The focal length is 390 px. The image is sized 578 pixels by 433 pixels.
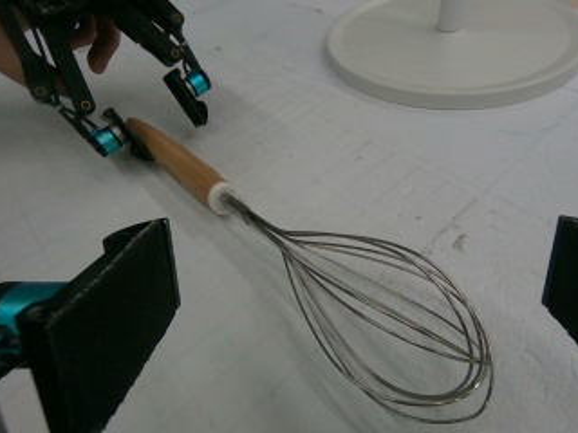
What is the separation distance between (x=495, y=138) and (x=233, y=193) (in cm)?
16.3

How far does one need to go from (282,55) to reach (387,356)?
0.288 m

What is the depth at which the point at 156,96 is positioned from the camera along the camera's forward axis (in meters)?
0.338

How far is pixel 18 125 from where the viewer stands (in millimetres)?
342

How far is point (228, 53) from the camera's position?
377 mm

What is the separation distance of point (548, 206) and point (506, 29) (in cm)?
18.7

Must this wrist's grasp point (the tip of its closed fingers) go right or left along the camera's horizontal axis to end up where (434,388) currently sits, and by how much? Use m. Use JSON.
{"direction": "right", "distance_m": 0.038}

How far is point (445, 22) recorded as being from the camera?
312mm

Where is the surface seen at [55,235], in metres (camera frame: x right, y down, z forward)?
(-0.137, 0.011, 0.240)

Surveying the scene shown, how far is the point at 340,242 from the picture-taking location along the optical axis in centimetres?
19.9

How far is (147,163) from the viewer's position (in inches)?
10.81

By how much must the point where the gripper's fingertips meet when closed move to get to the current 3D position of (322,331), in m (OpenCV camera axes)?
(-0.002, 0.043, 0.057)

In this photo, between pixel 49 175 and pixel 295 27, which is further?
pixel 295 27

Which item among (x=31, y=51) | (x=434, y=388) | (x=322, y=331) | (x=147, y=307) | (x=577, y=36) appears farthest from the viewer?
(x=577, y=36)

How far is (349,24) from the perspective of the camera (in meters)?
0.356

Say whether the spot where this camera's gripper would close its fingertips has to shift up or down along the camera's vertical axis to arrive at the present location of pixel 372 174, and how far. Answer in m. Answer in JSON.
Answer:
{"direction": "up", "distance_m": 0.032}

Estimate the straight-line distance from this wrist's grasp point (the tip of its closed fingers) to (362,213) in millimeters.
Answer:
101

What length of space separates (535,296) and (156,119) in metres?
0.280

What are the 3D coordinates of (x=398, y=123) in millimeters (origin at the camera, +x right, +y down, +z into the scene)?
(74, -63, 259)

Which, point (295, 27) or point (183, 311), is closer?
point (183, 311)

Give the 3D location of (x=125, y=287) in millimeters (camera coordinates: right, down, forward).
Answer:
(-30, 13, 74)

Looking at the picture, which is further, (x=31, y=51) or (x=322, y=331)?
(x=31, y=51)

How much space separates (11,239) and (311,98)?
0.216 m

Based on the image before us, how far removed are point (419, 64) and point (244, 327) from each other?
0.231 m

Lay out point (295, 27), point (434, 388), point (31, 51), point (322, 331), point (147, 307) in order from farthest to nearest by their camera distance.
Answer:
point (295, 27)
point (31, 51)
point (322, 331)
point (434, 388)
point (147, 307)

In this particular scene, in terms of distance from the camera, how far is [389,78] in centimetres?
28.0

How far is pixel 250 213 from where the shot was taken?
214 millimetres
